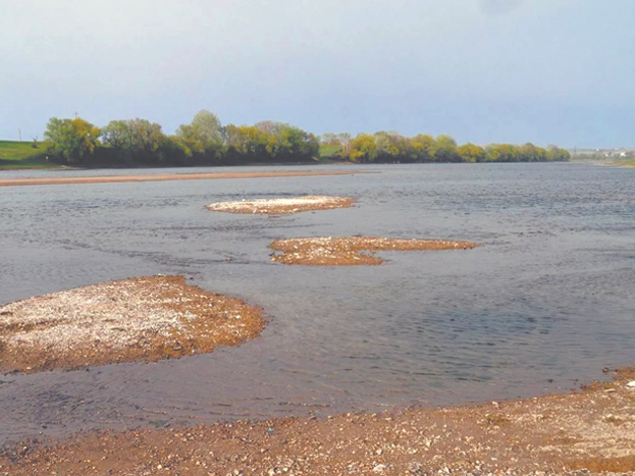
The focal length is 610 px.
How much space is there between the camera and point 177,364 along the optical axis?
1201cm

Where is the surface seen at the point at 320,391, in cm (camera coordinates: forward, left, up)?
(1057, -5, -266)

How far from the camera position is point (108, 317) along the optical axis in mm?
14523

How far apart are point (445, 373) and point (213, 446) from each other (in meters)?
4.86

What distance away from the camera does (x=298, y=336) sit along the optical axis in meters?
13.9

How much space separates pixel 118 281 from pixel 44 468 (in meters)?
11.6

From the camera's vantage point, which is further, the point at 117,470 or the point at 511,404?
the point at 511,404

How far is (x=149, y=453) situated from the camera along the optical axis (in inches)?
327

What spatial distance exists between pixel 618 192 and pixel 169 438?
65.5 meters

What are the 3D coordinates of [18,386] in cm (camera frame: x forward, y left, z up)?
(1088, 536, -267)

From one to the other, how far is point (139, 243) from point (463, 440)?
78.2 feet

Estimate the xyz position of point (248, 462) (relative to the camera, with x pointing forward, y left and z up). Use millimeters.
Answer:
(7945, 903, -2918)

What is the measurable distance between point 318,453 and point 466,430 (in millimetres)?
2231

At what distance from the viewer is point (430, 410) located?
9.69m

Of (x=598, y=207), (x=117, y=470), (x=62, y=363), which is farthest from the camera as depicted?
(x=598, y=207)

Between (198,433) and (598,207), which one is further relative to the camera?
(598,207)

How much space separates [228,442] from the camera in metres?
8.60

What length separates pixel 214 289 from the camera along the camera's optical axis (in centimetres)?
1865

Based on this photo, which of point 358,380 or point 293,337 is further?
point 293,337

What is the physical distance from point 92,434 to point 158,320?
5.42m

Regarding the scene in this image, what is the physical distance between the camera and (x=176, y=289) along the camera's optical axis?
707 inches

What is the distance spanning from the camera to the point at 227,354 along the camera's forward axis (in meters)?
12.6

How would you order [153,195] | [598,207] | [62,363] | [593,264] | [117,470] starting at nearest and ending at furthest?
1. [117,470]
2. [62,363]
3. [593,264]
4. [598,207]
5. [153,195]
